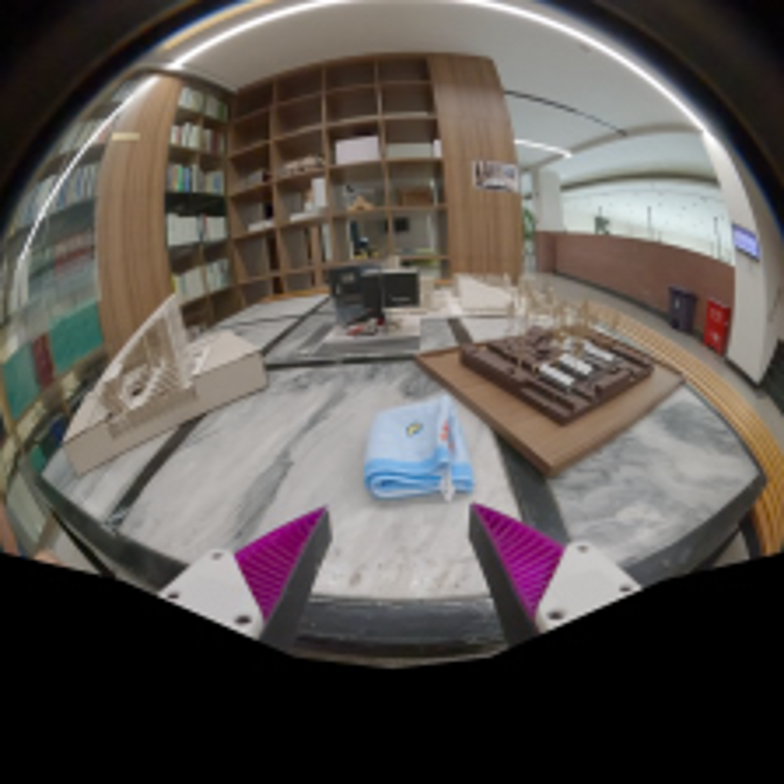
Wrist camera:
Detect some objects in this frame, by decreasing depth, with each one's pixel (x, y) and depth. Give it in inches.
brown architectural model: [358, 204], 97.2 in
brown architectural model: [309, 162], 88.2 in
white architectural model: [474, 295], 45.8 in
brown architectural model: [533, 369], 21.2 in
wooden board: [551, 446], 15.0 in
folded blue towel: [414, 449], 14.5 in

